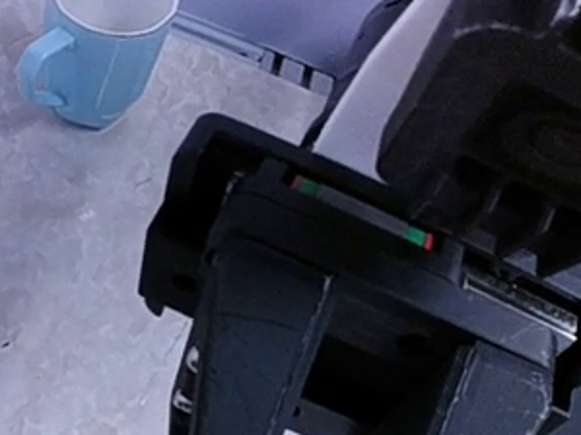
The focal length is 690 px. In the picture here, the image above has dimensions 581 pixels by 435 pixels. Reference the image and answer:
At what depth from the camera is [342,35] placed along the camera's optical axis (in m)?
0.636

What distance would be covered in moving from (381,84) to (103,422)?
32.8 cm

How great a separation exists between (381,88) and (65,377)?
0.331 metres

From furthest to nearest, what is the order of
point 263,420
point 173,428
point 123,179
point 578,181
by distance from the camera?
point 123,179
point 173,428
point 263,420
point 578,181

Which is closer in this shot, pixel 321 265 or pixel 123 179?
pixel 321 265

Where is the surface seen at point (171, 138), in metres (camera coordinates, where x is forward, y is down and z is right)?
(0.507, -0.059, -0.088)

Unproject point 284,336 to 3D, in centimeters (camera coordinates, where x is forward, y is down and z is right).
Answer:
(11.2, 2.0, -0.1)

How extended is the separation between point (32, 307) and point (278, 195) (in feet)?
1.062

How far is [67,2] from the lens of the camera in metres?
0.412

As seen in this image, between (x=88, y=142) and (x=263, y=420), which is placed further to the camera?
(x=88, y=142)

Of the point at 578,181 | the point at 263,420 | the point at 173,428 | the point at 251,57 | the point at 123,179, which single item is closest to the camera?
the point at 578,181

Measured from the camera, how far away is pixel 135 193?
0.472 metres

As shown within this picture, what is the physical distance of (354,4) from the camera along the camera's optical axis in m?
0.610

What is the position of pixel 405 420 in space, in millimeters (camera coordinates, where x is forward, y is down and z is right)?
(127, 38, 22)

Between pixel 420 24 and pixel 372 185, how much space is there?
1.62 inches

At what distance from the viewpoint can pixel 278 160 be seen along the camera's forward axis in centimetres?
13.2

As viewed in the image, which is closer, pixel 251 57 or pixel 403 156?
pixel 403 156

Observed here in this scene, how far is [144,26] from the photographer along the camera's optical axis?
441 mm

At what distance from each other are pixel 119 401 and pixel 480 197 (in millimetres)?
349

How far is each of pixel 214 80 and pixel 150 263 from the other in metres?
0.427

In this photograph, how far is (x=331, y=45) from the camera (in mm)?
646

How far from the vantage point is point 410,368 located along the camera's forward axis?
132 millimetres

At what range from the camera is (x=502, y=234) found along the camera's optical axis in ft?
0.310
